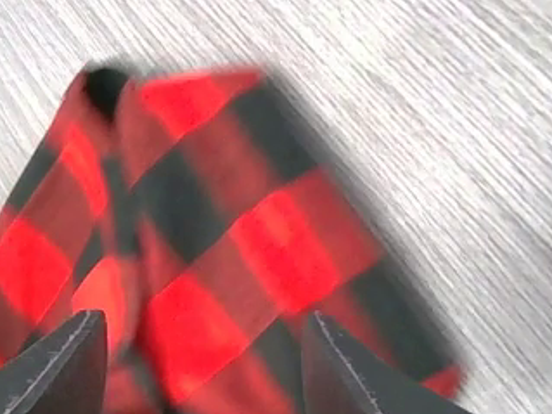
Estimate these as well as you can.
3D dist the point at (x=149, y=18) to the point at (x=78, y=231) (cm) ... 9.9
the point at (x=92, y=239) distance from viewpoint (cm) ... 29.3
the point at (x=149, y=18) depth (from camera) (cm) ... 29.9
